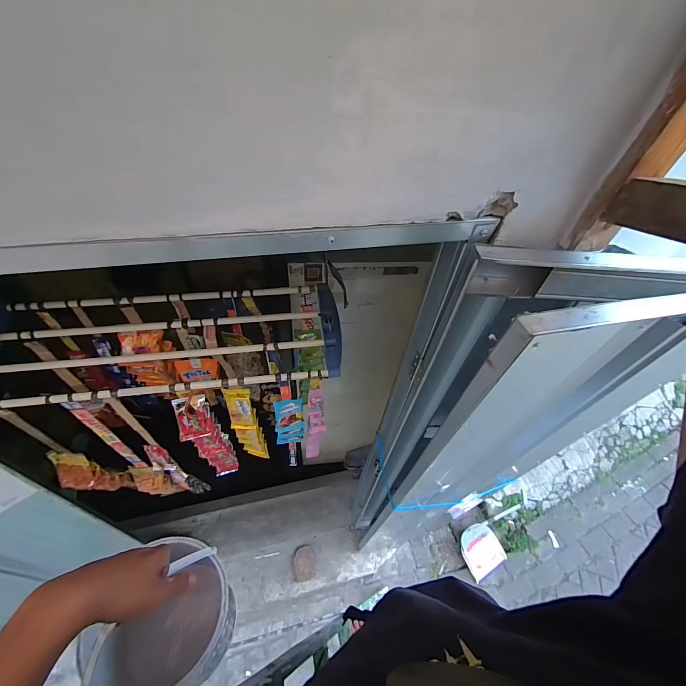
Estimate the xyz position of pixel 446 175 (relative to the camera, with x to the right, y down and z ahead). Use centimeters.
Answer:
(12.5, -20.1, 39.4)

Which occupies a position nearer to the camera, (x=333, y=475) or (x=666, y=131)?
(x=666, y=131)

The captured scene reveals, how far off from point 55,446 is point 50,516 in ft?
1.18

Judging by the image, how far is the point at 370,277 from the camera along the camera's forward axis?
1046 mm

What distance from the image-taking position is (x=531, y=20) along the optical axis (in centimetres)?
30.1

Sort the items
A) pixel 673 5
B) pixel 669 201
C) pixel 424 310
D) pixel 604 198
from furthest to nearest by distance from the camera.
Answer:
pixel 424 310 → pixel 604 198 → pixel 669 201 → pixel 673 5

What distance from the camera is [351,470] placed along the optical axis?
2204 mm

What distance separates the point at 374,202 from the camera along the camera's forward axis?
1.287 ft

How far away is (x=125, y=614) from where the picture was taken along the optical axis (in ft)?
0.99

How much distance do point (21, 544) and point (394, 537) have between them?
180.1 centimetres

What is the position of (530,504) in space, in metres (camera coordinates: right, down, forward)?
(1.309, 1.126, 2.283)

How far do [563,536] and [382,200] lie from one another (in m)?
2.74

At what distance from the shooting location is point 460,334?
645 mm

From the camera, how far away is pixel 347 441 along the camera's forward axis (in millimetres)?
2146

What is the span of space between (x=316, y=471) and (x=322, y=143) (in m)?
2.18

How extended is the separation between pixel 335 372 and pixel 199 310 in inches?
15.22

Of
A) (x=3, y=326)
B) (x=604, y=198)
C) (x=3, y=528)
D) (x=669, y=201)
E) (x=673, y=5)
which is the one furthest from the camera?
(x=3, y=528)

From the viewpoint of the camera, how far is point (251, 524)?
2.10m

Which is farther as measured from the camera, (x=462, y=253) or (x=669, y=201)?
(x=462, y=253)

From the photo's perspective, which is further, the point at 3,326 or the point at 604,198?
the point at 3,326

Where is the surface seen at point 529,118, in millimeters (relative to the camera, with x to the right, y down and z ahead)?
(207, -250, 363)

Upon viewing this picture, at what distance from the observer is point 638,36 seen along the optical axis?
322 millimetres

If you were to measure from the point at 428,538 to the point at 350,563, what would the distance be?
546 mm
